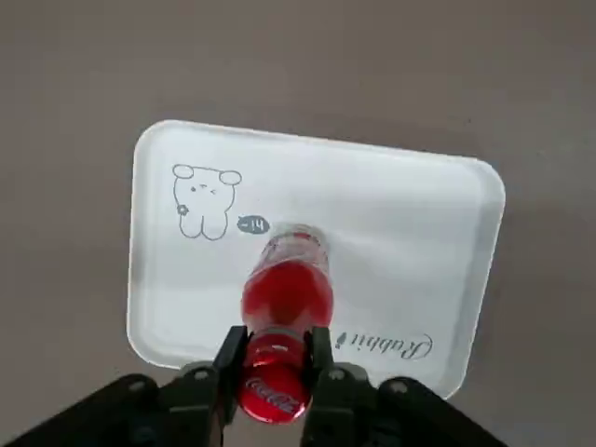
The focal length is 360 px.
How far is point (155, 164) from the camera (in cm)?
30.9
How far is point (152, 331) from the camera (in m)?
0.337
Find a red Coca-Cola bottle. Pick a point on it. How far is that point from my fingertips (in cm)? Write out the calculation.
Where the fingertips would meet: at (280, 345), depth ≈ 15.6 cm
Red Coca-Cola bottle: at (289, 295), depth ≈ 17.9 cm
Ahead = object depth - fingertip depth = 17.9 - 15.6 = 2.3 cm
Right of the fingertips ≈ 0.3 cm
Down from the fingertips ≈ -1.8 cm
Distance = √(ahead² + right² + down²) = √(2.3² + 0.3² + (-1.8)²) = 2.9 cm
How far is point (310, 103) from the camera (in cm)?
29.6
